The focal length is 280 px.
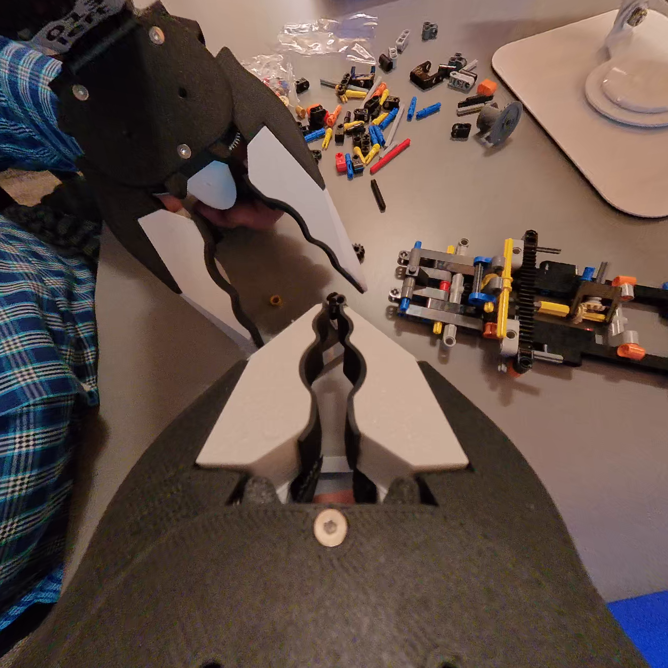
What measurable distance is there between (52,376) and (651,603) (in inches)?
12.41

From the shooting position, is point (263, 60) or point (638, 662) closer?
point (638, 662)

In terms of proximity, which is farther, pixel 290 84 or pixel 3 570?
pixel 290 84

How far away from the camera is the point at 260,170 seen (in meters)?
0.143

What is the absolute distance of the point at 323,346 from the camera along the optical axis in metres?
0.194

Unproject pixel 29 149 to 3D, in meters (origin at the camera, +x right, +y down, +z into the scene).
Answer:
(-0.242, -0.146, 0.222)

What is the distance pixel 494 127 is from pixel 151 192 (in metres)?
0.255

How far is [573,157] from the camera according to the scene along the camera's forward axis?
22.5cm

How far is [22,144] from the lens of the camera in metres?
0.219

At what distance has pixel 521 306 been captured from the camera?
0.174 metres

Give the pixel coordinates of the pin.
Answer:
(334,301)

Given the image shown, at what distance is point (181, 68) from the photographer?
123 millimetres

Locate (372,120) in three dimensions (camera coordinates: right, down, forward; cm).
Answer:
(3.6, -19.7, 25.9)

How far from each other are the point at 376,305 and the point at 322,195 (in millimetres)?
84

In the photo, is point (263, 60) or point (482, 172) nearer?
point (482, 172)

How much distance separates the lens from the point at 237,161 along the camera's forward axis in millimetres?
154

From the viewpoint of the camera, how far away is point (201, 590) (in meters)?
0.042

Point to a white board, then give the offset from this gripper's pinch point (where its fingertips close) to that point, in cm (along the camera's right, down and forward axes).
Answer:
[577,126], offset (20.3, -15.9, 8.2)
